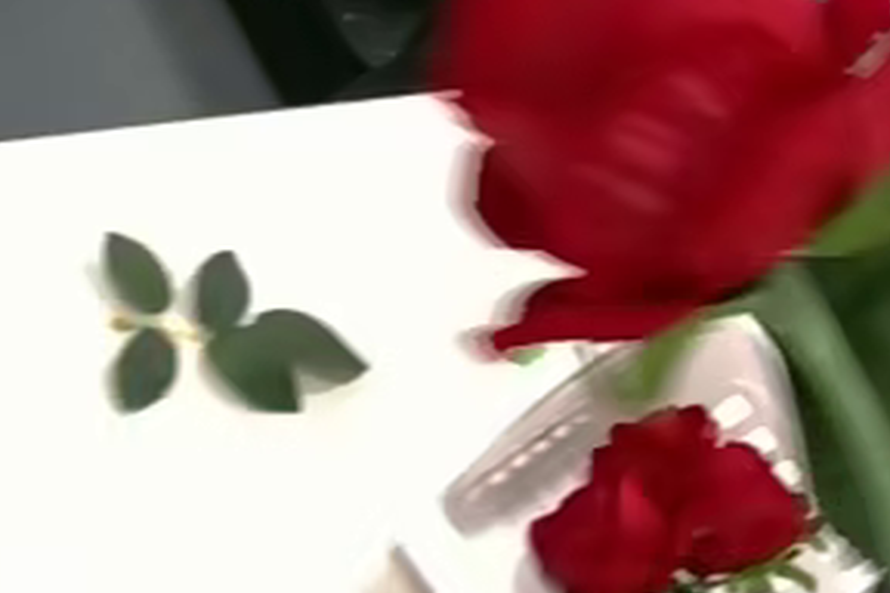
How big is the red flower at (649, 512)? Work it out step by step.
Physical size ~ 13.0 cm
Edge pixels: (539, 558), (765, 464)
Apparent size = sqrt((765 - 539)**2 + (558 - 464)**2) = 245 px
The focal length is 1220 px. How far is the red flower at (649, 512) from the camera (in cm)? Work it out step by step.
Depth = focal length * physical size / apparent size = 1220 * 13.0 / 245 = 64.7 cm
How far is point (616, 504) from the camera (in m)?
0.614
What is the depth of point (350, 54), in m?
2.032
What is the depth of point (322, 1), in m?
2.071
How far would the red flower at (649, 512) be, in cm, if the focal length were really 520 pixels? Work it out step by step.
Depth = focal length * physical size / apparent size = 520 * 13.0 / 245 = 27.6 cm
